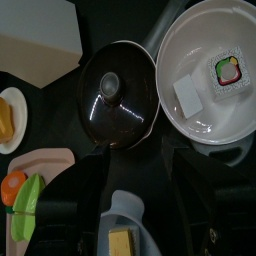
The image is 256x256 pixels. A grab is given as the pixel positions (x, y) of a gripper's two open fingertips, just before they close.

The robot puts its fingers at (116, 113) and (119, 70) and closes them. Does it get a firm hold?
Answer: Yes

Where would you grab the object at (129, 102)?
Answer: [[116, 116], [118, 67]]

